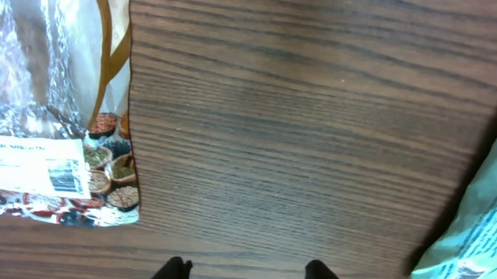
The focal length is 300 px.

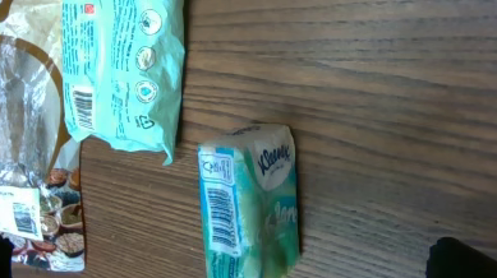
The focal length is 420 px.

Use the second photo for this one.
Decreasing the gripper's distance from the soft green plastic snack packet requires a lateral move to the left.
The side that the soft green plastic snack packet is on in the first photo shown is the right.
